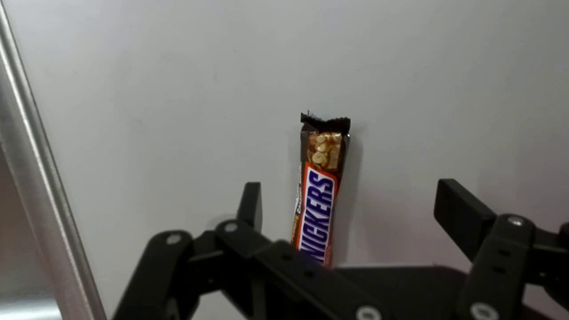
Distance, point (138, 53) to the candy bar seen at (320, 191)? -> 6.1 inches.
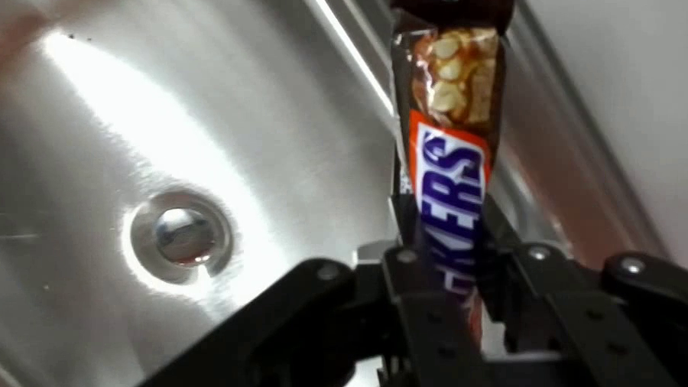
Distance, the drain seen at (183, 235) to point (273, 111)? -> 4.2 inches.
